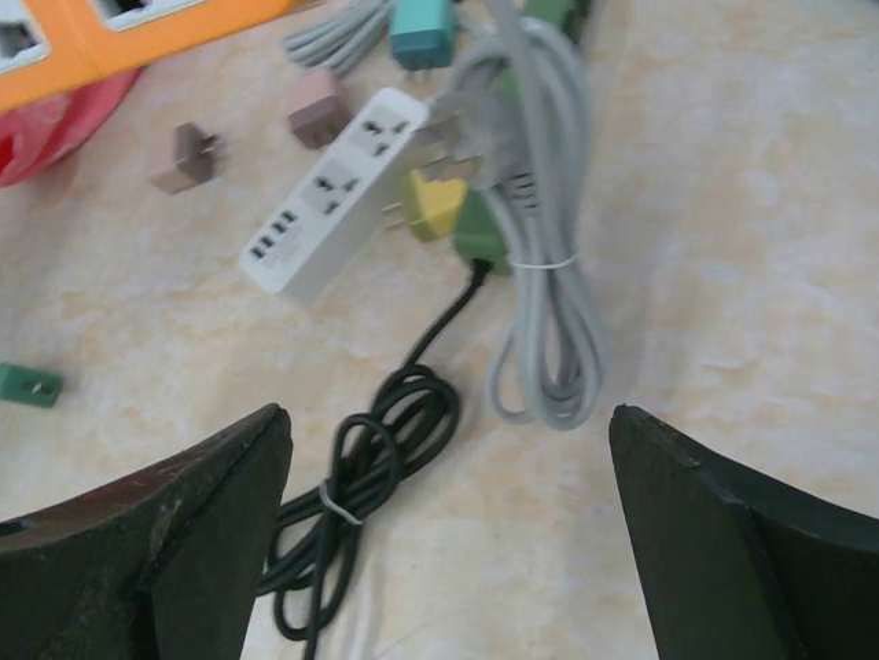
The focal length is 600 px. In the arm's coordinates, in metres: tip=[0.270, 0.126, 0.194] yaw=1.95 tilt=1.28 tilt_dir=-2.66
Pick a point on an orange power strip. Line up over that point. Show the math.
Orange power strip: pixel (95, 44)
Going straight down, the gripper lands at: (570, 501)
Gap right in the image ≈ -0.061 m
Gap up in the image ≈ 0.072 m
Image right, in the arm's axes = (cos(yaw), sin(yaw)) = (cos(1.95), sin(1.95)) = (-0.370, 0.929)
Image up, in the arm's axes = (-sin(yaw), cos(yaw)) = (-0.929, -0.370)
Move = gap right * image right + gap up * image up = -0.061 * (-0.370, 0.929) + 0.072 * (-0.929, -0.370) = (-0.044, -0.083) m
New position = tip + move = (0.270, 0.126) + (-0.044, -0.083) = (0.226, 0.043) m
Length of the move = sqrt((-0.044)^2 + (-0.083)^2) = 0.094 m
Lined up before the move (within 0.02 m)? 0.094 >= 0.02, so no
